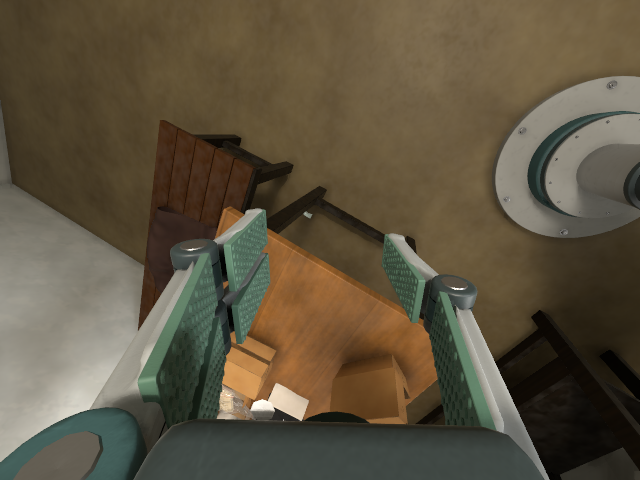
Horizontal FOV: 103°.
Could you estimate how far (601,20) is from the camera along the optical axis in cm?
82.4

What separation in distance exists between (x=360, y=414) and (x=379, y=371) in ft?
0.306

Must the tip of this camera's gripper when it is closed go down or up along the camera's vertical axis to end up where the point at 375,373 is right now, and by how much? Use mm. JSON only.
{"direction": "down", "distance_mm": 283}

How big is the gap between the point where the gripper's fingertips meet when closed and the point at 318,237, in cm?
122.0

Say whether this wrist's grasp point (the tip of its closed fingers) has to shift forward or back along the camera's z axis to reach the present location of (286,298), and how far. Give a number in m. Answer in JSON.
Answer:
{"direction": "forward", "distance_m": 0.464}

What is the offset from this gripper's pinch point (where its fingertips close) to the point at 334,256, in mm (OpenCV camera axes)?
(76, 76, 1234)

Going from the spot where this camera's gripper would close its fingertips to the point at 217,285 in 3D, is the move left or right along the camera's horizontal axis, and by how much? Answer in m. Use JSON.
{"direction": "left", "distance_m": 0.052}

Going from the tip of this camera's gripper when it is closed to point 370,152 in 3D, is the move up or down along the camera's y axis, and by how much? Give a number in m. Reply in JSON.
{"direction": "up", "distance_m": 0.410}

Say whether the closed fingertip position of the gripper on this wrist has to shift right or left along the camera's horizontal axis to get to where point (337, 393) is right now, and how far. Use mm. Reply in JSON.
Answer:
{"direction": "right", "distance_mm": 36}

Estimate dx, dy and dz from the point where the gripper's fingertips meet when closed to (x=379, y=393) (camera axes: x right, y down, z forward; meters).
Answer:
(0.120, 0.305, 0.360)

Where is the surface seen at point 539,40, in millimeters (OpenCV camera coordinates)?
(751, -682, 880)

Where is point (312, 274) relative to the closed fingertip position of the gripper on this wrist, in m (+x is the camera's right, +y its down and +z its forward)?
(-0.021, 0.065, 0.416)

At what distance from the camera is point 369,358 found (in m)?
0.633

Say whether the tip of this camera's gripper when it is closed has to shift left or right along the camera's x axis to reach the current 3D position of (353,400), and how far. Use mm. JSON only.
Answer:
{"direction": "right", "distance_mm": 69}

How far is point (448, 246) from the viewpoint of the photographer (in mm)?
1218

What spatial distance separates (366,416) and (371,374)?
3.29 inches

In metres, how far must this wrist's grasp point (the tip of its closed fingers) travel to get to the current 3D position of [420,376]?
0.584

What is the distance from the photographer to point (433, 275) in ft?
0.435

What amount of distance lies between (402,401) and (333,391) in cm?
15.8

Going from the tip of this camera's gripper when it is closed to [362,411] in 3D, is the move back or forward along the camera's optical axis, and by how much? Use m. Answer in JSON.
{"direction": "forward", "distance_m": 0.353}
